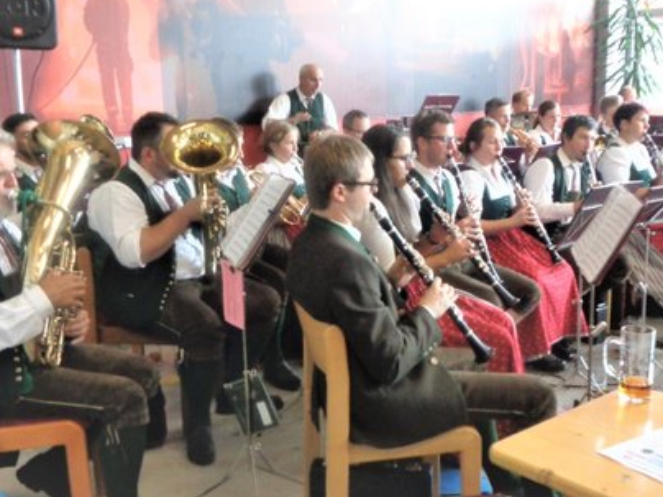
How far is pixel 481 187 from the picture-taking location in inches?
160

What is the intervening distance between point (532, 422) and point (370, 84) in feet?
21.6

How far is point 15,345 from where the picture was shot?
2.21 metres

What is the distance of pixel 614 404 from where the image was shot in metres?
1.66

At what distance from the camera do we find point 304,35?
7.98 meters

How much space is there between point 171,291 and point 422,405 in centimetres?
149

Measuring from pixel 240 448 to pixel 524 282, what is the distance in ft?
5.21

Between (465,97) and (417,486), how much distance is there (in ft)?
25.3

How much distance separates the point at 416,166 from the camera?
12.5ft

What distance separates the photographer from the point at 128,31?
682 cm

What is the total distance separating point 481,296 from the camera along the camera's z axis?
11.8 feet

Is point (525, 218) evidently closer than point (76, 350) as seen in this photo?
No

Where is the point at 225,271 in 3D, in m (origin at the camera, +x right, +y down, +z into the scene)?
(-0.37, 0.08, 2.73)

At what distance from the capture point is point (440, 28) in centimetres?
907

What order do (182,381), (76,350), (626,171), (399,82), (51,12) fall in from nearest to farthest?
(76,350) → (182,381) → (51,12) → (626,171) → (399,82)

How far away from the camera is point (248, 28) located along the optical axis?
7547 mm

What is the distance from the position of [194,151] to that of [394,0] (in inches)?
231

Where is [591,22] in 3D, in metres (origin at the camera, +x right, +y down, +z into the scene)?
(3.61, -3.14, 10.60)

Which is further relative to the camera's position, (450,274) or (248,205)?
(450,274)

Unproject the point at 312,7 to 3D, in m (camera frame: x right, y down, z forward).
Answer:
(-0.19, -2.47, 7.95)

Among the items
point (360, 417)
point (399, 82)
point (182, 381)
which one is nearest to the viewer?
point (360, 417)

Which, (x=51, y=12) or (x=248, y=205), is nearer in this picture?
(x=248, y=205)

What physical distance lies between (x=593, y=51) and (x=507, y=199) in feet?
24.8
